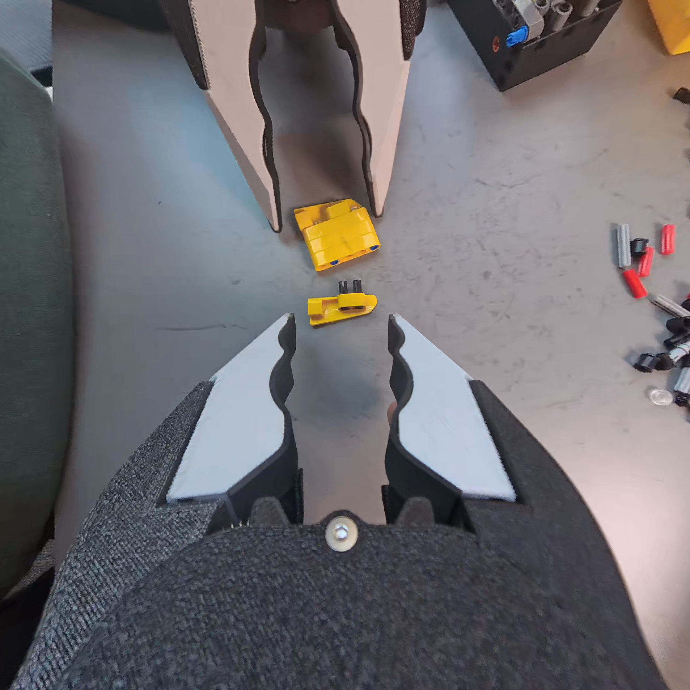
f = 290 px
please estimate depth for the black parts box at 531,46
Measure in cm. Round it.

15 centimetres

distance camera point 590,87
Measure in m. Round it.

0.17 metres

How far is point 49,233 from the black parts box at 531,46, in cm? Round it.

28 centimetres

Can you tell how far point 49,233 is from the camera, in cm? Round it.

16 centimetres

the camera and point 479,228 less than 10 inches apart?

yes

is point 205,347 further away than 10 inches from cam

no

